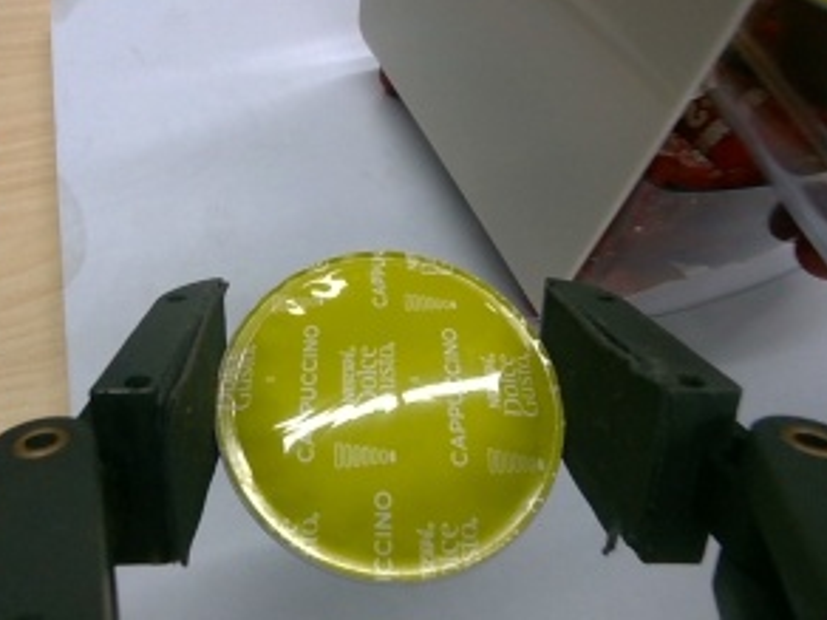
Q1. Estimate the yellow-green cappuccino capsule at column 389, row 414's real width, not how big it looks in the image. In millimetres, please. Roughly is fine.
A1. approximately 45 millimeters

